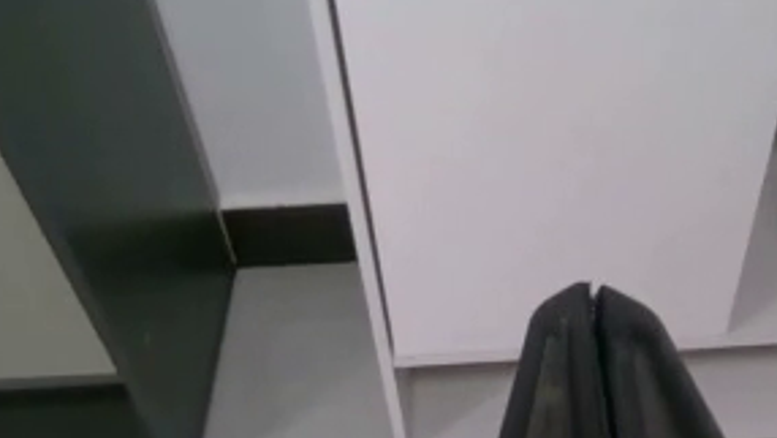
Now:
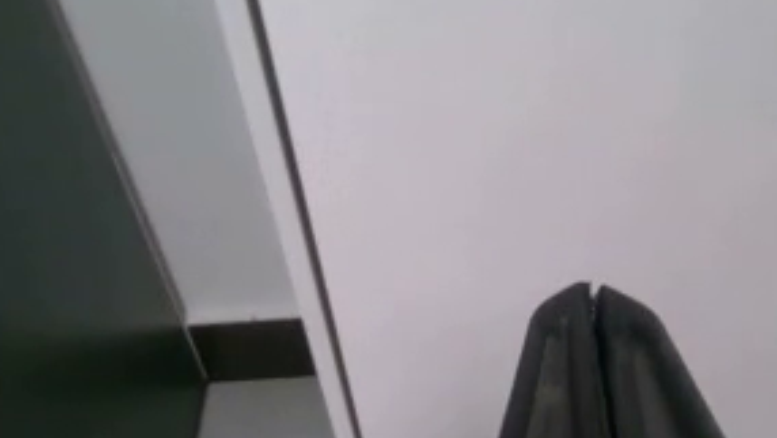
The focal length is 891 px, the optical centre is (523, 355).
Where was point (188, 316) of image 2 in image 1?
[221, 202]
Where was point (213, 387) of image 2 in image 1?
[241, 272]
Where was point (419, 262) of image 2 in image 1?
[425, 71]
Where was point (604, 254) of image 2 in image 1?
[570, 68]
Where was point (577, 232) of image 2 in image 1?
[548, 46]
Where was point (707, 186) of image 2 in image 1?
[649, 6]
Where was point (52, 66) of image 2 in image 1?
out of view
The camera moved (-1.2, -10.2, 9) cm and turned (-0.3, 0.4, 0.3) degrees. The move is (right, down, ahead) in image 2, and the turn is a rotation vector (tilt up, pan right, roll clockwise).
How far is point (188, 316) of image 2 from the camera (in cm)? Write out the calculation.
In image 1: (221, 202)
Lens distortion: small
Without the rotation = (221, 202) rotated by (0.3, -0.4, -0.3) degrees = (213, 198)
Disparity in y = 198 − 316 = -118 px
Pixels from centre = 198 − 355 = -157 px
Depth = (focal length × move down − pixels from centre × move ahead) ÷ disparity = (891 × (-10.2) − (-157) × 9) ÷ (-118) = (-9088.2 − (-1413)) ÷ (-118) = -7675.2 ÷ (-118) = 65.0 cm
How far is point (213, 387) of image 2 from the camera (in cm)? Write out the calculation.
In image 1: (241, 272)
Lens distortion: small
Without the rotation = (241, 272) rotated by (0.3, -0.4, -0.3) degrees = (234, 269)
Disparity in y = 269 − 387 = -118 px
Pixels from centre = 269 − 355 = -86 px
Depth = (focal length × move down − pixels from centre × move ahead) ÷ disparity = (891 × (-10.2) − (-86) × 9) ÷ (-118) = (-9088.2 − (-774)) ÷ (-118) = -8314.2 ÷ (-118) = 70.5 cm
